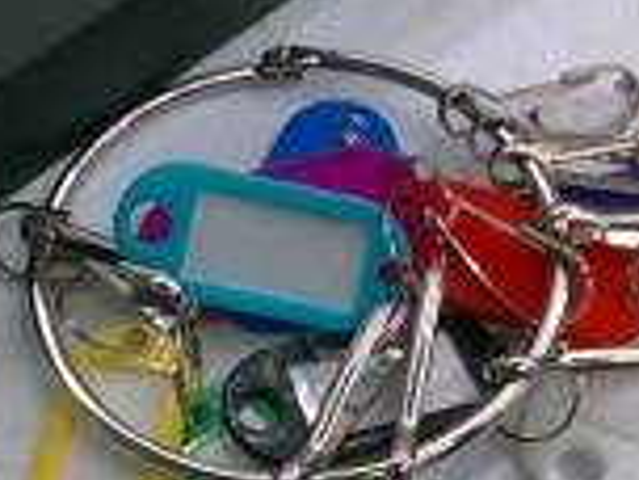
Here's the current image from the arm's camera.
(1) What distance is the spot at (174, 275) from the camera at, in inches? Tell me briefly.
Solution: Roughly 5.7 inches.
(2) What depth does the camera see the spot at (195, 292) at, in inches? Tell me briefly.
Solution: 5.7 inches from the camera.
(3) which one is more distant the spot at (493, 431) or the spot at (275, 18)
Tell me briefly.
Solution: Farther: the spot at (275, 18)
(4) Straight-line distance, the spot at (493, 431) to the spot at (44, 410), in inches? Tell me briefly.
Solution: Approximately 2.9 inches.
(5) Work out how far the spot at (342, 94) is from the camera's viewpoint. (Unit: inches) Tell me briefly.
Solution: 7.1 inches, roughly.
(6) need distance the spot at (342, 94) to the spot at (275, 18)
(Unit: inches) Tell me briefly.
Solution: About 0.9 inches, straight-line.
(7) How far away from the viewer does the spot at (44, 410) sit, in inches? Tell me briefly.
Solution: Looks like 5.7 inches.
(8) Estimate how far from the lens the spot at (140, 14) is. (Unit: inches) Tell me briefly.
Solution: About 6.1 inches.
